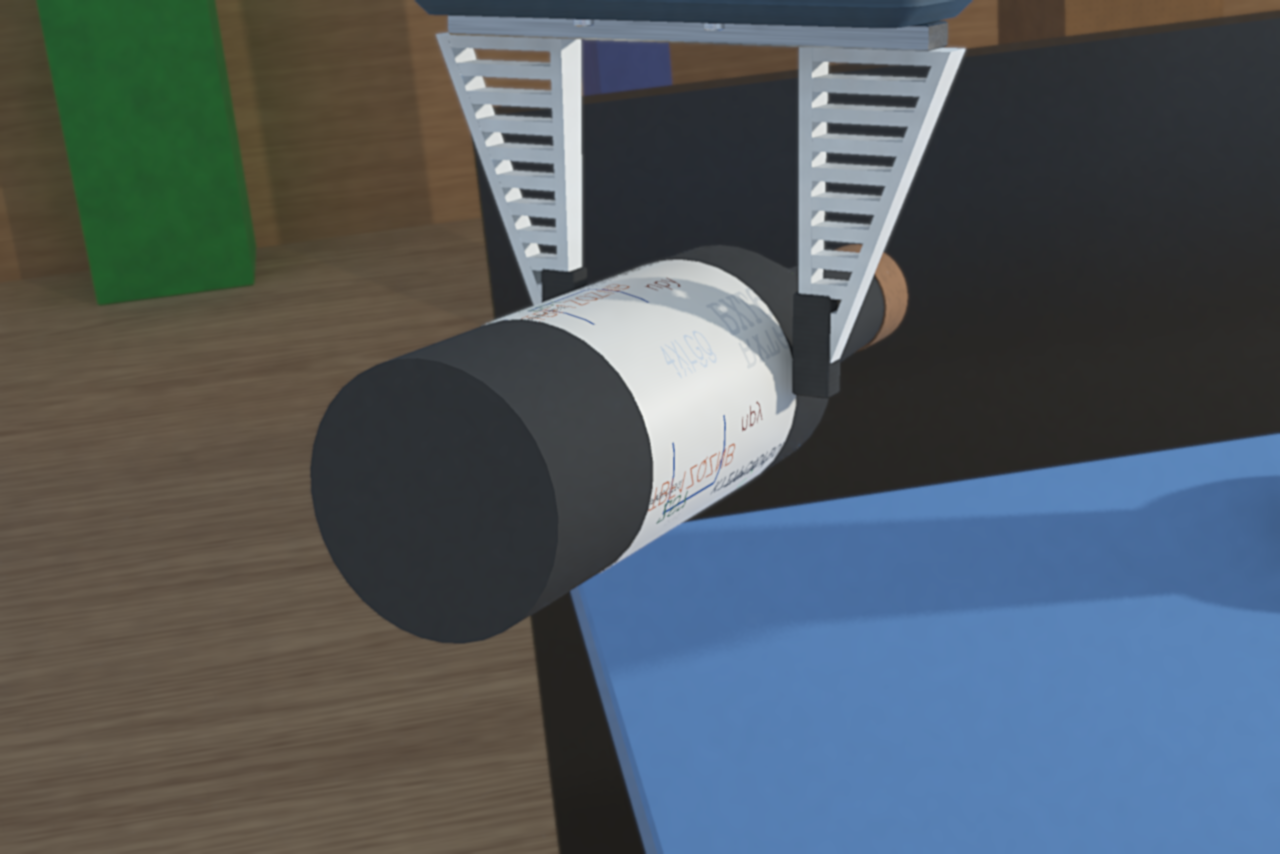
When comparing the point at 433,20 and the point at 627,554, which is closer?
the point at 627,554

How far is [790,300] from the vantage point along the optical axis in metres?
0.502

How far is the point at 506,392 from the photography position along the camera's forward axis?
0.397 m

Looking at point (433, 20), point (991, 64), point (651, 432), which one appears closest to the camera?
point (651, 432)

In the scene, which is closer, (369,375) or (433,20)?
(369,375)

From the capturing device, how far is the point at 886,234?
1.554ft

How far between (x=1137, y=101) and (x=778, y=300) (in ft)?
2.387

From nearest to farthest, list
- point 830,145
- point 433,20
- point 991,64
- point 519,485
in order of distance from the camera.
point 519,485
point 830,145
point 991,64
point 433,20

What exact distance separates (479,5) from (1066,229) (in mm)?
760

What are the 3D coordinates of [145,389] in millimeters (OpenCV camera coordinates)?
(-725, -55, 2968)

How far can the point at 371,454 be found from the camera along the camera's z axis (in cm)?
41.3

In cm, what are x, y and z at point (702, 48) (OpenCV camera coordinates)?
(11.1, -67.2, 359.1)

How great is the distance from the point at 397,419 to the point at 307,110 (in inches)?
125.60

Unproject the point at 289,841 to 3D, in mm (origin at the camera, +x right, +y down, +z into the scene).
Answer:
(-320, 378, 1847)

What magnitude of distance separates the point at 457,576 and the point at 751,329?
0.108m

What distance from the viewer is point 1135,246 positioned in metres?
1.196

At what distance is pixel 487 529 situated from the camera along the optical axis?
0.404 m

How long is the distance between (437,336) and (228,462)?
489 mm

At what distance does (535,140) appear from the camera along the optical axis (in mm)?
1114

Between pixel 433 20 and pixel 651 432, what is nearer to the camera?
pixel 651 432

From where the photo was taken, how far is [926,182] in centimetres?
116.0

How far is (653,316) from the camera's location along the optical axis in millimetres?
455

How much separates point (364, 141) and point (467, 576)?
10.534 feet
